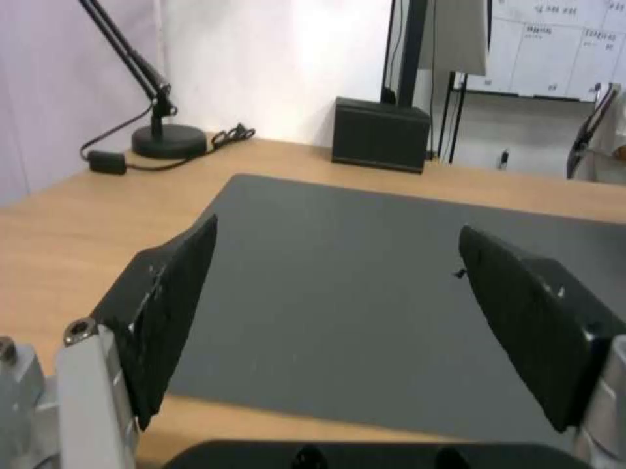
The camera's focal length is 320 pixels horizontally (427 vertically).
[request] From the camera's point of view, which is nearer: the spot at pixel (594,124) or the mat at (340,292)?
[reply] The mat at (340,292).
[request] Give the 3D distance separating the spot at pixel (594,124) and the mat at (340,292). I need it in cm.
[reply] ~239.1 centimeters.
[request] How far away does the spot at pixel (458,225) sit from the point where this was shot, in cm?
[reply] ~48.3 centimeters.
